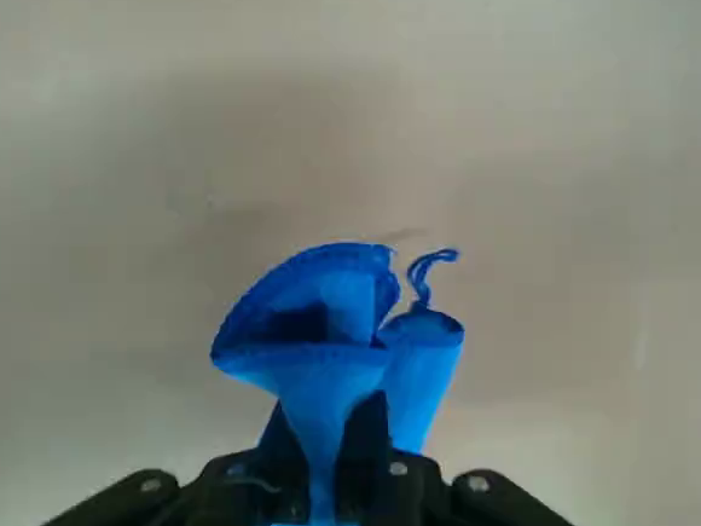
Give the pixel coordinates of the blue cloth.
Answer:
(336,342)

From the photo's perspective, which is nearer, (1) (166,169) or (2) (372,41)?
(2) (372,41)

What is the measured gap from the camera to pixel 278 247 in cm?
29.1

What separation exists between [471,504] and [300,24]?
0.756 feet

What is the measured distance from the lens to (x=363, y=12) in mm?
236

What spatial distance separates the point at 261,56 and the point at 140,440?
297 millimetres

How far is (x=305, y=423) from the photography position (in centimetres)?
12.4

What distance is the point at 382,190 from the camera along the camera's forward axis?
27.5cm

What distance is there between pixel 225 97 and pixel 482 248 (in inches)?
6.84

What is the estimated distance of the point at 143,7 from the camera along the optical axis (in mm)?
237

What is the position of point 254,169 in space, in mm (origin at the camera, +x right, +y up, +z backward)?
(-55, 54, -271)

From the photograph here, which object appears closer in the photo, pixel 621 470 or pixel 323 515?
pixel 323 515

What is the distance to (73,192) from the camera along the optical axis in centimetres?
27.8

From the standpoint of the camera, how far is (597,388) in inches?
13.20

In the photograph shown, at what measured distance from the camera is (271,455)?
0.373 feet

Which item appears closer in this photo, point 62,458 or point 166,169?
point 166,169

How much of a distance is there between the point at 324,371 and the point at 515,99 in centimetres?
19.8

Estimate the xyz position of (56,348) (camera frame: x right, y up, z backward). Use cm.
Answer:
(-20.4, -6.0, -32.7)
